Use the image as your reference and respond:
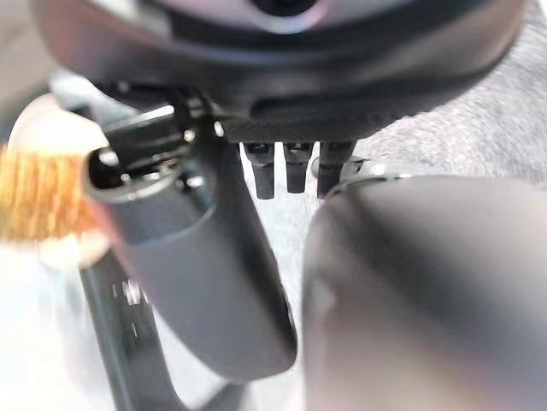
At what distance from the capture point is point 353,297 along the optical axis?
0.098m

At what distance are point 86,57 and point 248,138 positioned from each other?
42mm

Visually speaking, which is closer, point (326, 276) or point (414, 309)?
point (414, 309)

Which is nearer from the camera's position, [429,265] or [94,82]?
[94,82]

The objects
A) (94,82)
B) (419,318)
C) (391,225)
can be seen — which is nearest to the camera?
(94,82)

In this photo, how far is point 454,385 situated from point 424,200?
0.071 m

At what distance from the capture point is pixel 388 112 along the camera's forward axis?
6.1 cm

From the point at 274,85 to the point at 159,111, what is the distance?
0.025 meters

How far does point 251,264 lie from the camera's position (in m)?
0.073

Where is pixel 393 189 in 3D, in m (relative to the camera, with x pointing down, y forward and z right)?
(-0.011, 0.125, 0.060)

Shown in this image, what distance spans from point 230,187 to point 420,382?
7.9cm

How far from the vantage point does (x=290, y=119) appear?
0.213 ft

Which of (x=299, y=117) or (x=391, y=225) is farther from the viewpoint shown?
(x=391, y=225)

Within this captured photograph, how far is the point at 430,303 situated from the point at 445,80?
0.062 meters

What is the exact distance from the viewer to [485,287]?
0.074 metres

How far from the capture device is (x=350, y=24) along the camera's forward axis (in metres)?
0.042

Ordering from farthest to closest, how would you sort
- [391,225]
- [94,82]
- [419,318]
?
[391,225] → [419,318] → [94,82]

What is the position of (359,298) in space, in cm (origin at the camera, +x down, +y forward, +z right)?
(3.2, 9.5, 3.3)

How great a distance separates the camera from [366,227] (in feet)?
0.379

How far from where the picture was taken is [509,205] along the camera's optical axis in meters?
0.095

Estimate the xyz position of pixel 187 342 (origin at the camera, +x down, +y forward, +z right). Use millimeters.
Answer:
(42, 84, -27)

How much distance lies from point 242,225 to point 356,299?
5.7cm

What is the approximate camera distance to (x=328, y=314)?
0.341 ft
